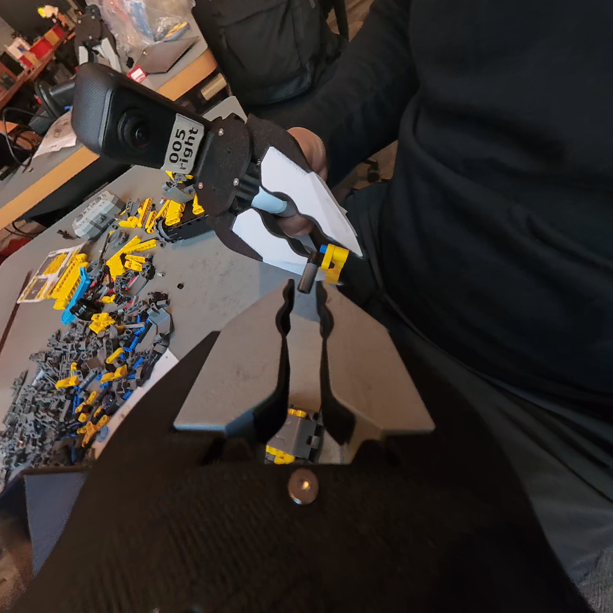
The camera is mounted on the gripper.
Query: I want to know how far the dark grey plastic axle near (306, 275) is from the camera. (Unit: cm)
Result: about 14.3 centimetres
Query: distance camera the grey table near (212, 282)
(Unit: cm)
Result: about 32.3 centimetres
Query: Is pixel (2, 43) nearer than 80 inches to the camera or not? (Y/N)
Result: N
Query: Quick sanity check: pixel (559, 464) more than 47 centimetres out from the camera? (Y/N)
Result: N
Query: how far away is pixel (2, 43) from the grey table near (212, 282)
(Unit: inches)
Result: about 293.5 inches
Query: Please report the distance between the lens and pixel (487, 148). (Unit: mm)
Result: about 163 millimetres
